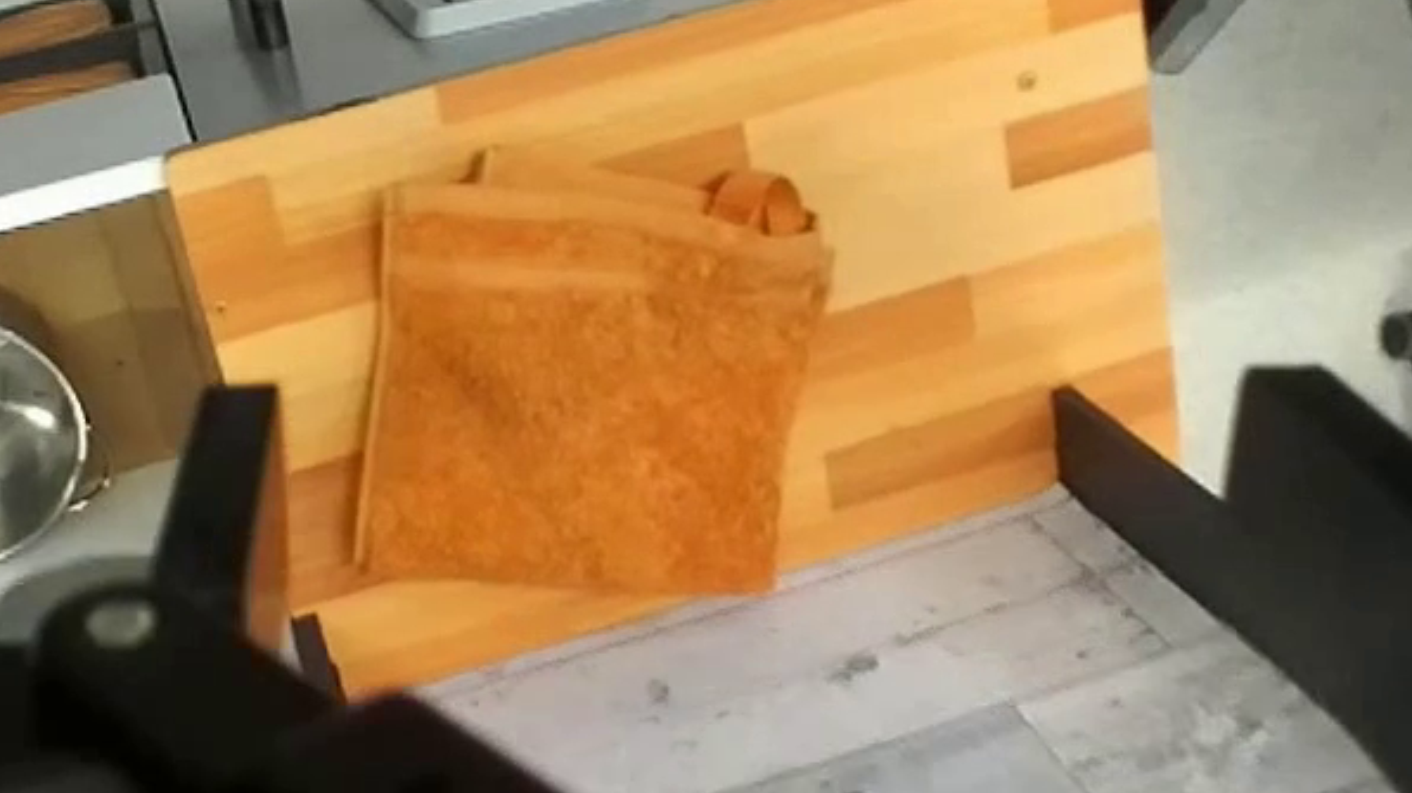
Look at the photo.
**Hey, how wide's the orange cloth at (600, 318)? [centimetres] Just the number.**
17.4

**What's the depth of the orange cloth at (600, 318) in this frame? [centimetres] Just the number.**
68.4

